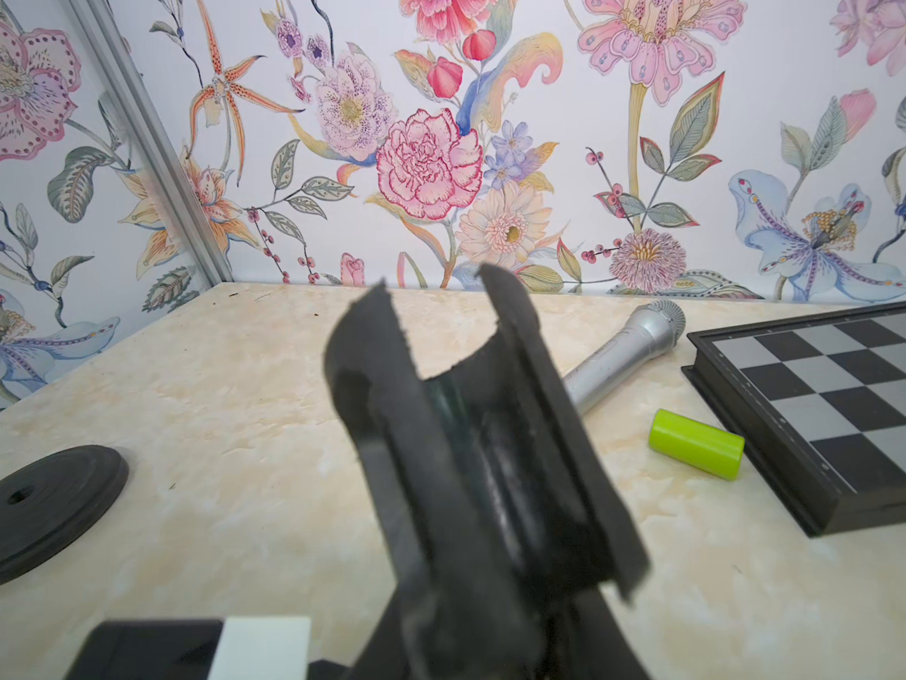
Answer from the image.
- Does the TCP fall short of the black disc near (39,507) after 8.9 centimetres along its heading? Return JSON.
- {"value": true}
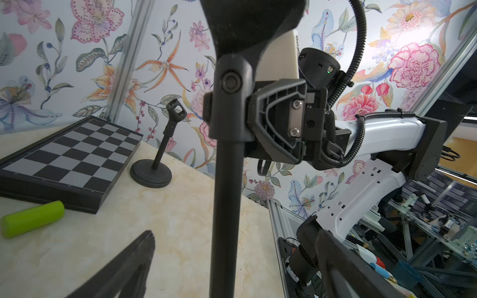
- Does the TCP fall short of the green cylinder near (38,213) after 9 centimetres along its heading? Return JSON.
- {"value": true}
